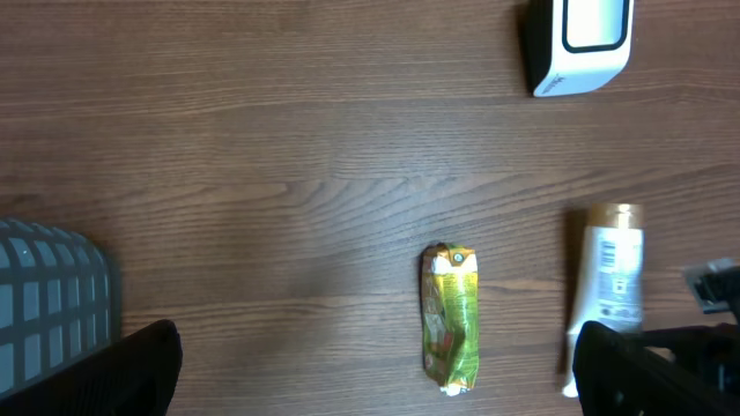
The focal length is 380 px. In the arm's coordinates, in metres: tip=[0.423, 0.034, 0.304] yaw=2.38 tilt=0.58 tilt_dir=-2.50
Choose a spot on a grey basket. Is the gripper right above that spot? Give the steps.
Grey basket: at (60, 294)
Spot straight below the gripper: (338, 272)
Offset right in the image ≈ -0.212 m
Offset up in the image ≈ -0.013 m
Image right, in the arm's axes = (cos(yaw), sin(yaw)) = (cos(2.38), sin(2.38)) = (-0.724, 0.690)
Image up, in the arm's axes = (-sin(yaw), cos(yaw)) = (-0.690, -0.724)
Move = offset right × image right + offset up × image up = -0.212 × (-0.724, 0.690) + (-0.013) × (-0.690, -0.724) = (0.162, -0.137) m
Goal = tip + move = (0.423, 0.034) + (0.162, -0.137) = (0.585, -0.103) m
Distance to move = √(0.162² + (-0.137)²) = 0.212 m
Lined up (within 0.02 m)? 0.212 ≥ 0.02, so no
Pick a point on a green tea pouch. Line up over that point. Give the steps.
Green tea pouch: at (448, 264)
Spot straight below the gripper: (338, 272)
Offset right in the image ≈ 0.105 m
Offset up in the image ≈ 0.012 m
Image right, in the arm's axes = (cos(yaw), sin(yaw)) = (cos(2.38), sin(2.38)) = (-0.724, 0.690)
Image up, in the arm's axes = (-sin(yaw), cos(yaw)) = (-0.690, -0.724)
Move = offset right × image right + offset up × image up = 0.105 × (-0.724, 0.690) + 0.012 × (-0.690, -0.724) = (-0.084, 0.064) m
Goal = tip + move = (0.423, 0.034) + (-0.084, 0.064) = (0.339, 0.098) m
Distance to move = √((-0.084)² + 0.064²) = 0.106 m
Lined up already (within 0.02 m)? 0.106 ≥ 0.02, so no
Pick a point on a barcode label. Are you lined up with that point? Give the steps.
Barcode label: at (607, 246)
Spot straight below the gripper: (338, 272)
Offset right in the image ≈ 0.282 m
Offset up in the image ≈ 0.031 m
Image right, in the arm's axes = (cos(yaw), sin(yaw)) = (cos(2.38), sin(2.38)) = (-0.724, 0.690)
Image up, in the arm's axes = (-sin(yaw), cos(yaw)) = (-0.690, -0.724)
Move = offset right × image right + offset up × image up = 0.282 × (-0.724, 0.690) + 0.031 × (-0.690, -0.724) = (-0.226, 0.172) m
Goal = tip + move = (0.423, 0.034) + (-0.226, 0.172) = (0.197, 0.206) m
Distance to move = √((-0.226)² + 0.172²) = 0.284 m
Lined up (within 0.02 m)? 0.284 ≥ 0.02, so no
